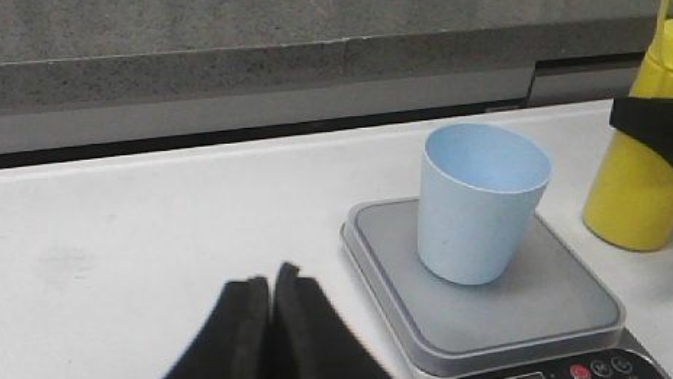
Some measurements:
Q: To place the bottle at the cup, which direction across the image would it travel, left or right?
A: left
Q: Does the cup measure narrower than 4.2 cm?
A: no
